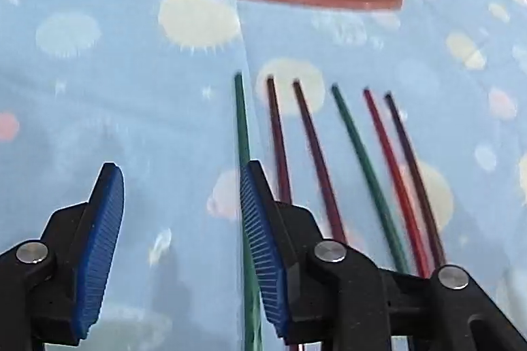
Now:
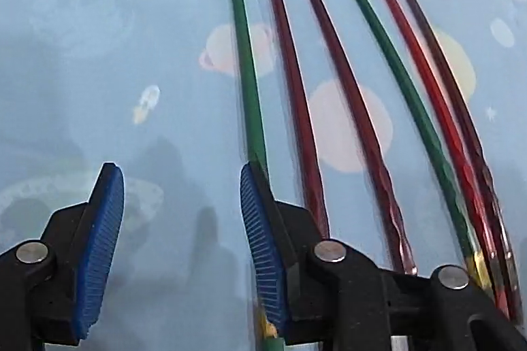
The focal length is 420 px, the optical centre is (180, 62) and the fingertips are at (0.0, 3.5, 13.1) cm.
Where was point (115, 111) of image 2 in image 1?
[133, 251]
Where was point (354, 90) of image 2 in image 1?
[340, 232]
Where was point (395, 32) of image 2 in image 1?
[383, 171]
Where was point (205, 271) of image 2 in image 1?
out of view
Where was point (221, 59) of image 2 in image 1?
[226, 204]
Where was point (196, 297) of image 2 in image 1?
out of view
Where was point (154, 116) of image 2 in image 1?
[166, 257]
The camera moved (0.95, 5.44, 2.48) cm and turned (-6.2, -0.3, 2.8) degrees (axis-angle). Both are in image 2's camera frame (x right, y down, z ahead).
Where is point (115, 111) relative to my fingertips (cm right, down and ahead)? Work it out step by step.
Match in image 1: (133, 251)
Lens distortion: too large to triangulate
Depth ≈ 18.3 cm
Right of the camera = (x - centre x) × depth / focal length = (115 - 180) × 18.3 / 420 = -2.8 cm
Down from the camera = (y - centre y) × depth / focal length = (111 - 62) × 18.3 / 420 = 2.1 cm
From the fingertips = (right, down, depth) - fingertips = (-2.8, 2.1, 18.3) - (0.0, 3.5, 13.1) = (-2.8, -1.4, 5.2) cm
Would closing now pinch that exact spot? no
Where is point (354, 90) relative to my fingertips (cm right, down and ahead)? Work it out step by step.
Match in image 1: (340, 232)
Lens distortion: too large to triangulate
Depth ≈ 19.5 cm
Right of the camera ≈ 8.6 cm
Down from the camera ≈ 1.4 cm
From the fingertips = (right, down, depth) - fingertips = (8.6, 1.4, 19.5) - (0.0, 3.5, 13.1) = (8.6, -2.1, 6.4) cm
Would closing now pinch that exact spot? no
